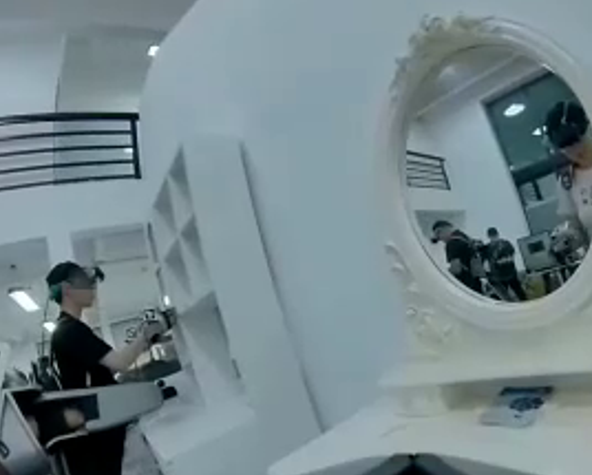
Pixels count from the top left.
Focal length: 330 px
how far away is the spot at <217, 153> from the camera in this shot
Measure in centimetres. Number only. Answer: 149.8
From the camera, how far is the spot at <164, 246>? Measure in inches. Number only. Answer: 78.6
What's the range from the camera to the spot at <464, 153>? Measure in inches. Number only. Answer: 26.2
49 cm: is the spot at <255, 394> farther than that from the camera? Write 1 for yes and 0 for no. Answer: 1
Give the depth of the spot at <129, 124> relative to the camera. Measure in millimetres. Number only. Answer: 3859
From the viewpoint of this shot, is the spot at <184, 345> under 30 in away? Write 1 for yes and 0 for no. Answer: 0
